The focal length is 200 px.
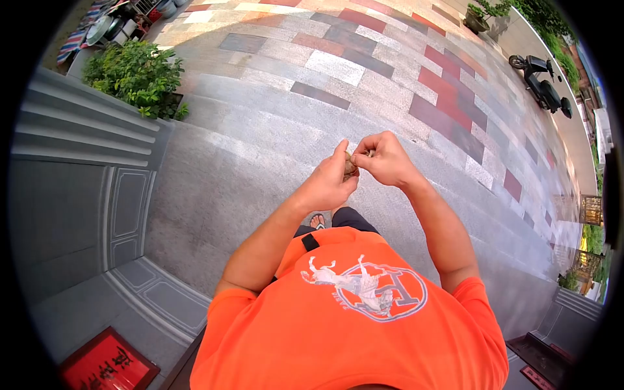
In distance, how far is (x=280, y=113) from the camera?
1559mm

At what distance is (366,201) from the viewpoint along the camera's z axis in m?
1.40

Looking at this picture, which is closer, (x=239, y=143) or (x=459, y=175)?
(x=239, y=143)

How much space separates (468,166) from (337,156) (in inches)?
89.84

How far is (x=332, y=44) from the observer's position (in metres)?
1.76

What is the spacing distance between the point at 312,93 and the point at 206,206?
139.6 cm

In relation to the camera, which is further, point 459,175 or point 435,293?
point 459,175

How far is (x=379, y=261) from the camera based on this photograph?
1.176ft

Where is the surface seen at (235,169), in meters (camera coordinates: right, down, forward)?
(-0.590, -0.216, 1.396)

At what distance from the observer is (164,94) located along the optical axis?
130.8cm

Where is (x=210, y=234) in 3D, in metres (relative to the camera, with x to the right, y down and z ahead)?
(-0.808, 0.278, 1.393)

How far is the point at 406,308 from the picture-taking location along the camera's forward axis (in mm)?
217

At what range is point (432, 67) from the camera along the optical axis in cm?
173.0

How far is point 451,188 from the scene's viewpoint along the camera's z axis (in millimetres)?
1598

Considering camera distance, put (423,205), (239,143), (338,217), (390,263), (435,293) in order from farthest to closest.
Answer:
(239,143) > (338,217) > (390,263) > (423,205) > (435,293)

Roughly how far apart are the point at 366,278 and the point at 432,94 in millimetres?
2296

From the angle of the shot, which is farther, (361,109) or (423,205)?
(361,109)

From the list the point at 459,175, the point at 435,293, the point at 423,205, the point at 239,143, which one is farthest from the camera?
the point at 459,175

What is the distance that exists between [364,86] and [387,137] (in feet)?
6.01

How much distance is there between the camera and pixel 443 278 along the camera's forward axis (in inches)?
12.96

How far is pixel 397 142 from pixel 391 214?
1.19 metres

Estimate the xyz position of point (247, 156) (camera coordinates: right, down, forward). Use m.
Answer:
(-0.495, -0.313, 1.400)

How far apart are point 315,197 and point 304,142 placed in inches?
49.63
